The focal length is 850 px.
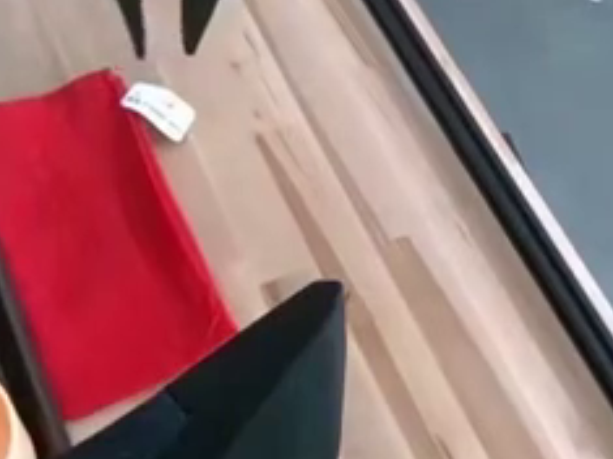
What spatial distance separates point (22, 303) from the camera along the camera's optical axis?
0.562 m

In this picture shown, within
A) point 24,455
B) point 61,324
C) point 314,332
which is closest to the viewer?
point 314,332

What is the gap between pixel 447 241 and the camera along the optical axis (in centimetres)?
62.1

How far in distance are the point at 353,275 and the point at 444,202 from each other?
3.75 inches

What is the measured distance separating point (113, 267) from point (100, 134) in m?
0.103

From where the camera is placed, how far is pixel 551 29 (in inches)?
75.10

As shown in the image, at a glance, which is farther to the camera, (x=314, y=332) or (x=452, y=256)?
(x=452, y=256)

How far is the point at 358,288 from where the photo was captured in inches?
23.47

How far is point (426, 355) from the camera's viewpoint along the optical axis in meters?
0.578

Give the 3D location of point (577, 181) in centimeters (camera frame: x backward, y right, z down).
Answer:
(-171.2, 56.8, -10.0)

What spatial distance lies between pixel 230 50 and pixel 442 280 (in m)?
0.249

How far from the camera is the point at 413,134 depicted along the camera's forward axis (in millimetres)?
661

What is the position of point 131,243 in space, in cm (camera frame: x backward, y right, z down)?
(-59.1, -11.3, 0.8)

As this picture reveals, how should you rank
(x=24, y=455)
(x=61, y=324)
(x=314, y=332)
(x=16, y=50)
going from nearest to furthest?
(x=314, y=332) < (x=24, y=455) < (x=61, y=324) < (x=16, y=50)

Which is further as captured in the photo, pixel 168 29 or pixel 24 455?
pixel 168 29

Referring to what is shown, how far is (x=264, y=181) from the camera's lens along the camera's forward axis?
2.058 feet

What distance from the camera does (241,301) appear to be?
0.584 metres

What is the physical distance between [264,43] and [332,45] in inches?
2.17

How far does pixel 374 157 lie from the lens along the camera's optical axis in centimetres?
64.7

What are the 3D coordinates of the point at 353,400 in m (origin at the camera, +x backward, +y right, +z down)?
(-0.559, 0.033, 0.109)

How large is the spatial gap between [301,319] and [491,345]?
51.4 centimetres

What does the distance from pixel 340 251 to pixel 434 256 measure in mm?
68
